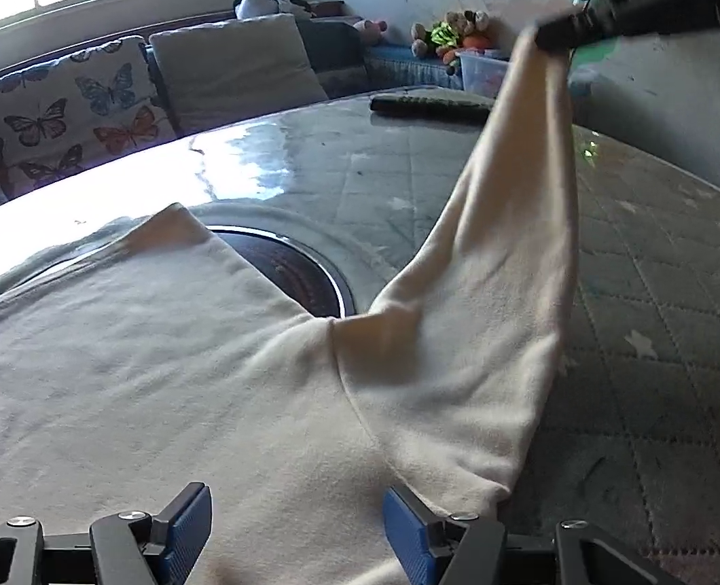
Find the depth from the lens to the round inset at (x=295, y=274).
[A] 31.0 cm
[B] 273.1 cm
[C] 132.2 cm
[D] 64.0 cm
[A] 31.0 cm
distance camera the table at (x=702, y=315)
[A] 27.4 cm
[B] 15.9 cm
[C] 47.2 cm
[A] 27.4 cm
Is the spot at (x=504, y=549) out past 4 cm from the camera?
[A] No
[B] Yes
[B] Yes
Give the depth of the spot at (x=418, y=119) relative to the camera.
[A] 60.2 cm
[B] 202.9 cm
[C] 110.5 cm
[A] 60.2 cm
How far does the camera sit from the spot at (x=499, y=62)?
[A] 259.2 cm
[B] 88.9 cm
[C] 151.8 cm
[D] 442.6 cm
[C] 151.8 cm
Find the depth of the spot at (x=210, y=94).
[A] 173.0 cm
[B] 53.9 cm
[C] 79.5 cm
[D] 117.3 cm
[A] 173.0 cm
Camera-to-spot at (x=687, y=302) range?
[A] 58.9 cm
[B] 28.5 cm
[B] 28.5 cm
